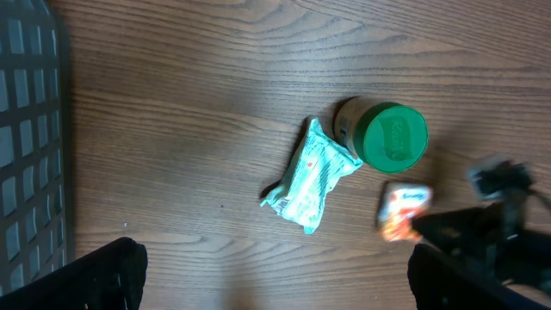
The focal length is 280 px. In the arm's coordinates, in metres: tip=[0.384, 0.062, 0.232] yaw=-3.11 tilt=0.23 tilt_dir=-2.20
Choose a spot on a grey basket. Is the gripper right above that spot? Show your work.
Grey basket: pixel (37, 244)
Spot straight below the gripper: (246, 129)
Offset right in the picture ≈ -0.181 m
Offset up in the picture ≈ -0.079 m
Picture right, in the arm's axes = (cos(yaw), sin(yaw)) = (cos(-3.11), sin(-3.11)) = (-1.000, -0.032)
Picture up, in the arm's axes = (-sin(yaw), cos(yaw)) = (0.032, -1.000)
Move = offset right × picture right + offset up × picture up = -0.181 × (-1.000, -0.032) + (-0.079) × (0.032, -1.000) = (0.178, 0.085) m
Goal = tip + move = (0.384, 0.062) + (0.178, 0.085) = (0.562, 0.147) m
Distance to move = √(0.178² + 0.085²) = 0.197 m
Lined up (within 0.02 m)? 0.197 ≥ 0.02, so no
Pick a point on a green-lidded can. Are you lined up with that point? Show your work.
Green-lidded can: pixel (381, 130)
Spot straight below the gripper: (246, 129)
Offset right in the picture ≈ 0.119 m
Offset up in the picture ≈ 0.013 m
Picture right, in the arm's axes = (cos(yaw), sin(yaw)) = (cos(-3.11), sin(-3.11)) = (-1.000, -0.032)
Picture up, in the arm's axes = (-sin(yaw), cos(yaw)) = (0.032, -1.000)
Move = offset right × picture right + offset up × picture up = 0.119 × (-1.000, -0.032) + 0.013 × (0.032, -1.000) = (-0.119, -0.017) m
Goal = tip + move = (0.384, 0.062) + (-0.119, -0.017) = (0.265, 0.045) m
Distance to move = √((-0.119)² + (-0.017)²) = 0.120 m
Lined up (within 0.02 m)? 0.120 ≥ 0.02, so no
